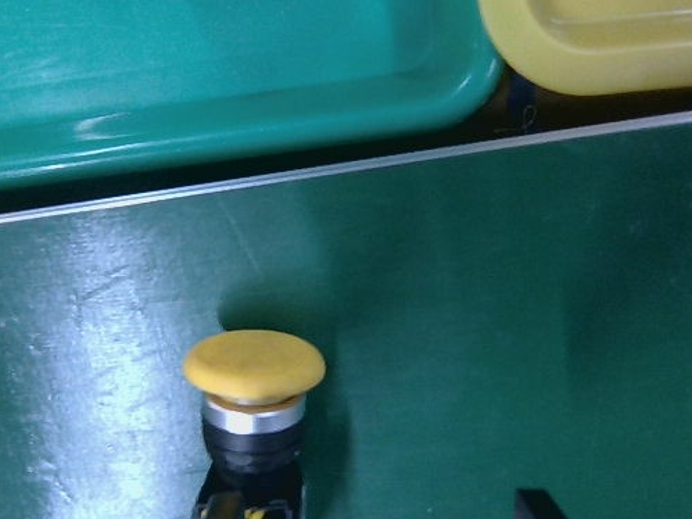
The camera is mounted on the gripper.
Input: What's the range from the camera to point (472, 312), in inches? Round it.
Output: 7
Input: Is point (247, 308) at less than 3 inches from the camera?
Output: no
Input: Identify the one closer to the camera: point (339, 462) or point (225, 401).
Output: point (225, 401)
Input: What's the distance between point (197, 437) and point (472, 312), in inches? Round it.
Output: 4
Input: I'd like the distance from the camera to point (529, 54). (in inches) Round it.
Output: 8
Input: Tell me the distance from the viewpoint to point (316, 232). (in inches) Round it.
Output: 7
